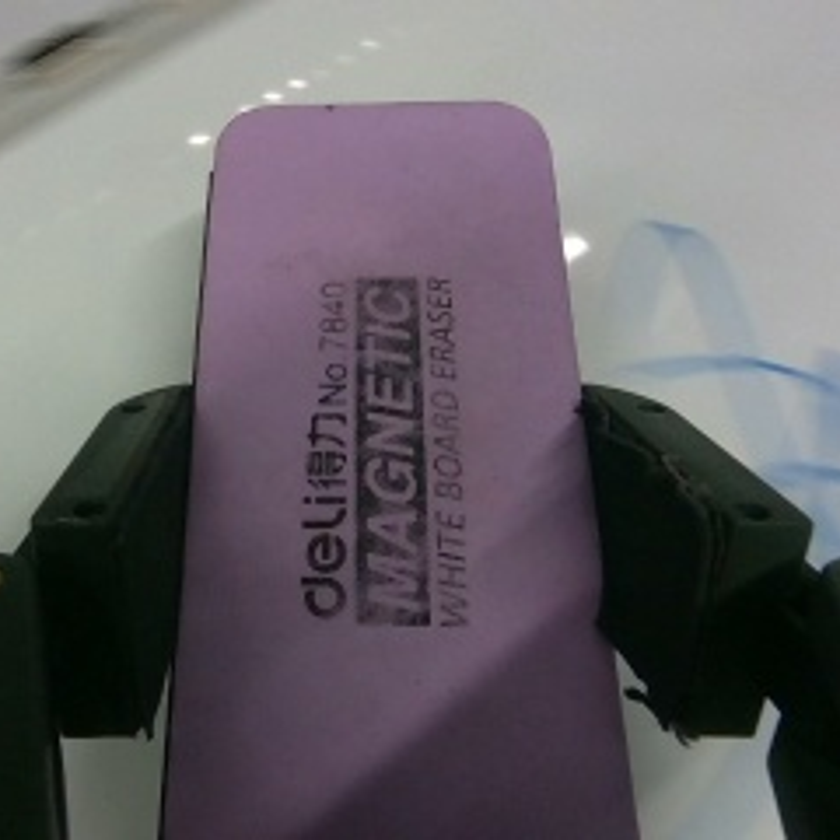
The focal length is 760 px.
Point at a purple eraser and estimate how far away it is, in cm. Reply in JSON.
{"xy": [397, 701], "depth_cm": 7.8}
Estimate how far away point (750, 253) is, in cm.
13.3
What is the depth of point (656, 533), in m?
0.07
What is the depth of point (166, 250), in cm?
14.4
